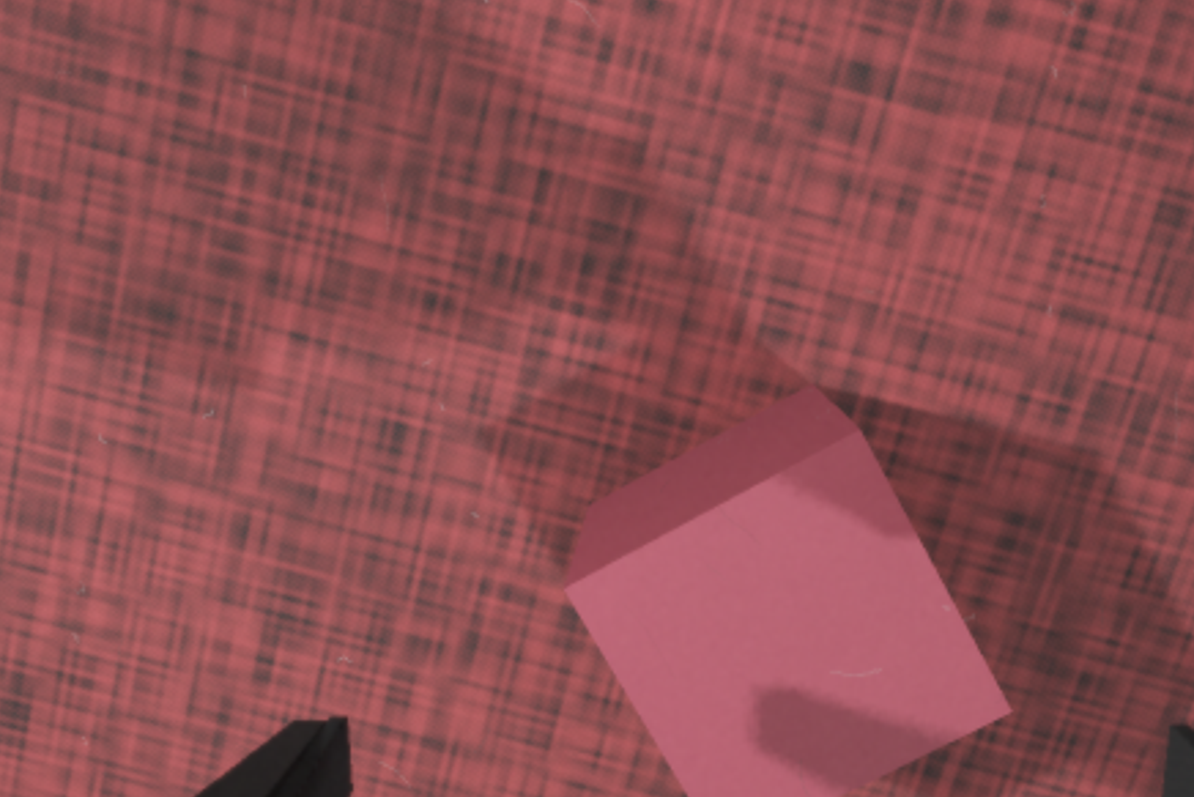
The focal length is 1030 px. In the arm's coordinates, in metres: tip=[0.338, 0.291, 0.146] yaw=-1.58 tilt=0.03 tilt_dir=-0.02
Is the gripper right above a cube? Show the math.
Cube: at (776, 620)
Going straight down, the gripper lands at: (727, 602)
Error right in the picture ≈ 0.009 m
Error up in the picture ≈ -0.003 m
Picture right, in the arm's axes = (cos(yaw), sin(yaw)) = (cos(-1.58), sin(-1.58)) = (-0.009, -1.000)
Picture up, in the arm's axes = (-sin(yaw), cos(yaw)) = (1.000, -0.009)
Move = error right · picture right + error up · picture up = 0.009 · (-0.009, -1.000) + (-0.003) · (1.000, -0.009) = (-0.003, -0.009) m
Target = tip + move = (0.338, 0.291) + (-0.003, -0.009) = (0.335, 0.282) m
Distance to move = √((-0.003)² + (-0.009)²) = 0.009 m
Lined up (within 0.02 m)? 0.009 < 0.02, so yes
